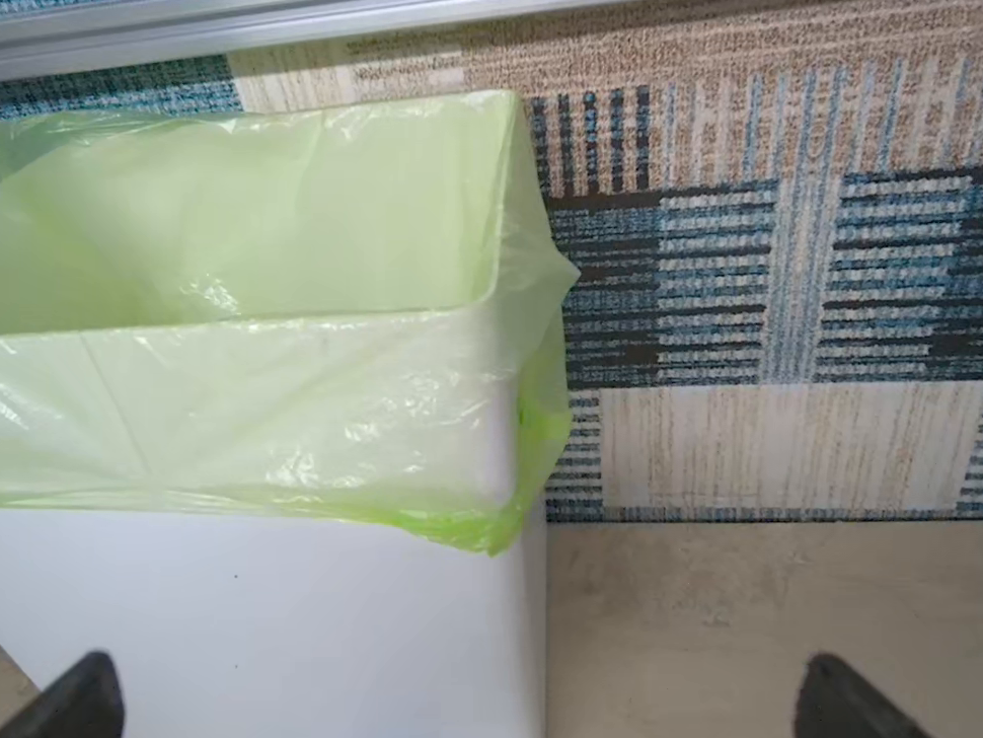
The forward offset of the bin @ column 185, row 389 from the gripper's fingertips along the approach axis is 130 millimetres.
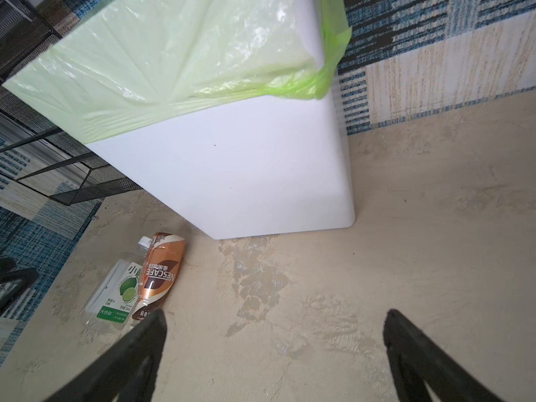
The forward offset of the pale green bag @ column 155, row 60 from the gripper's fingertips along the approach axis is 130 millimetres.
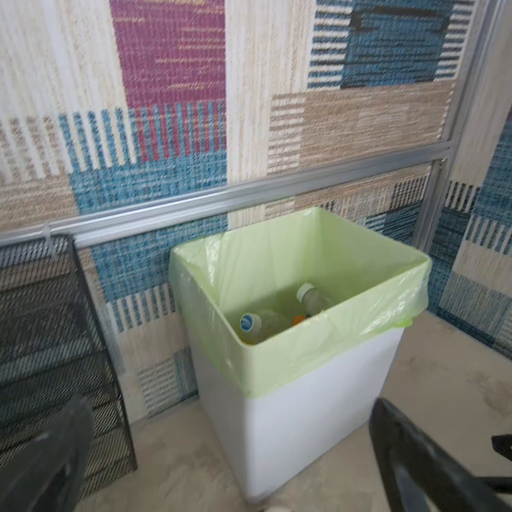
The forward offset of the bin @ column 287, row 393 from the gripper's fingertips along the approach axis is 157 millimetres.
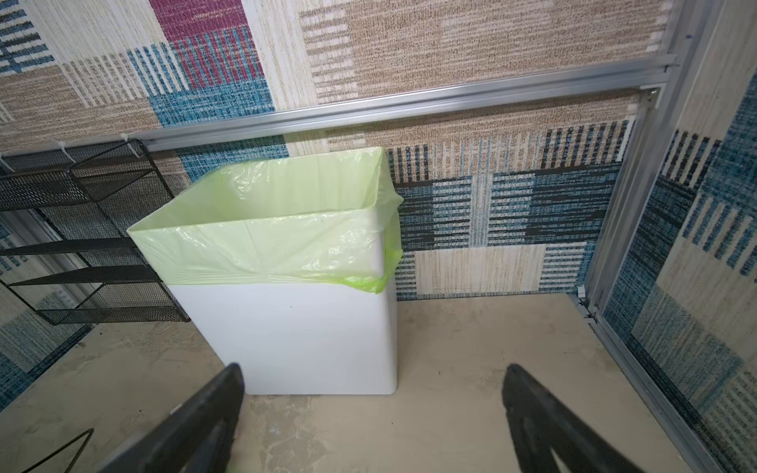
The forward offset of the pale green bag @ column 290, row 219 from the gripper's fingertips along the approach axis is 181 millimetres.
